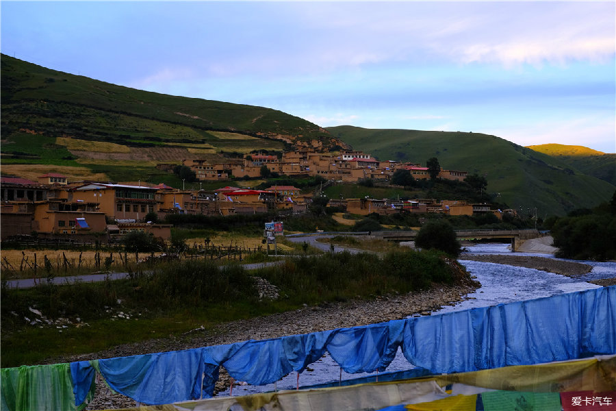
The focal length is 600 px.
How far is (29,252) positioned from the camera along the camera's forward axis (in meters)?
36.8

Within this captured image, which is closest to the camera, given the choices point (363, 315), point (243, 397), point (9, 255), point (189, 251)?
point (243, 397)

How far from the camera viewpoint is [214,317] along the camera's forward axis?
86.6 feet

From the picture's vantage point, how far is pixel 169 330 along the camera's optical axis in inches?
920

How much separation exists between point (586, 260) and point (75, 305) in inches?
2114

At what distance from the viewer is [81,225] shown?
4647cm

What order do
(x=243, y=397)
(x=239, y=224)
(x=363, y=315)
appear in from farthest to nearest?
(x=239, y=224) > (x=363, y=315) > (x=243, y=397)

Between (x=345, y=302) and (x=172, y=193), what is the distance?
4512cm

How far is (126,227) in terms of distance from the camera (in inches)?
1970

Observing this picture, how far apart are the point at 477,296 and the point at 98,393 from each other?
26157mm

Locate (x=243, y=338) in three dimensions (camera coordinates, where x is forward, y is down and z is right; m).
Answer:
(23.09, 5.06, -2.47)

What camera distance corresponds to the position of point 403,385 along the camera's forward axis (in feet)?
35.6

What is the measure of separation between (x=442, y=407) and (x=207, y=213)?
6844 cm

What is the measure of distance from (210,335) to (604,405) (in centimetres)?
1578

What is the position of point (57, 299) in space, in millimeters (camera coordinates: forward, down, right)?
(22438, 3492, -9309)

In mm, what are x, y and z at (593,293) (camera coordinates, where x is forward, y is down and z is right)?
(12391, 1802, 5842)

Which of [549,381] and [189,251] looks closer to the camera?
[549,381]

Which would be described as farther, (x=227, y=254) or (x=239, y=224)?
(x=239, y=224)

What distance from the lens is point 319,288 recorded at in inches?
1329

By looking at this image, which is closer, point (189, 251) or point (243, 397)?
point (243, 397)

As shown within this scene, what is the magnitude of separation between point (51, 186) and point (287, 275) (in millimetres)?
45798

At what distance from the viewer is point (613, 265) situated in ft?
180

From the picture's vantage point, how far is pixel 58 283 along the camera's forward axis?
1003 inches
